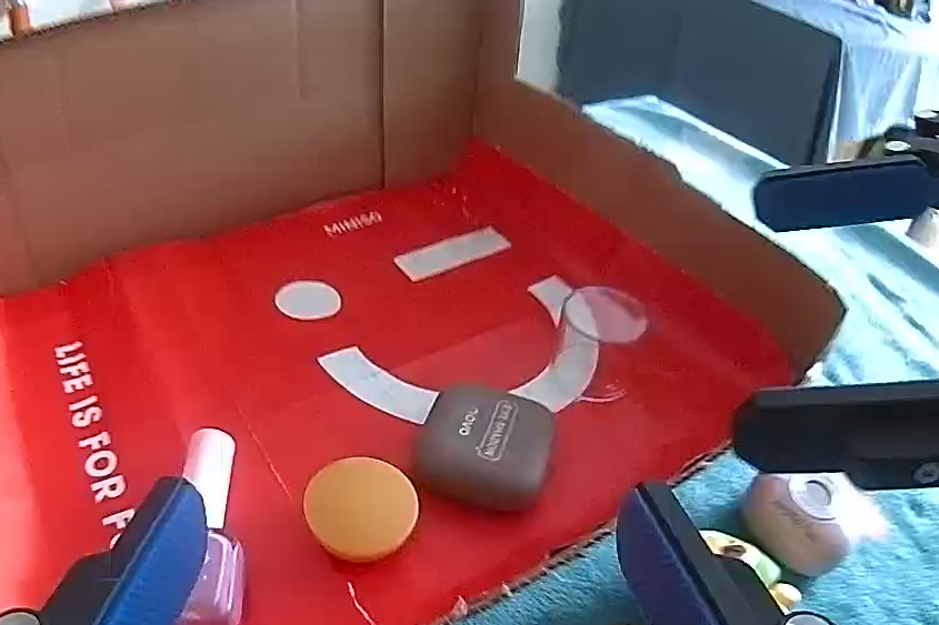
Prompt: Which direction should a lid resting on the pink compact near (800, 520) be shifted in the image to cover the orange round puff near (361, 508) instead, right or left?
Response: Left.

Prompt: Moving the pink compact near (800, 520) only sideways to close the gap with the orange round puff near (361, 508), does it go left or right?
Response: Left.

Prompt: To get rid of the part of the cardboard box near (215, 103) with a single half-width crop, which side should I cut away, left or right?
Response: Left.

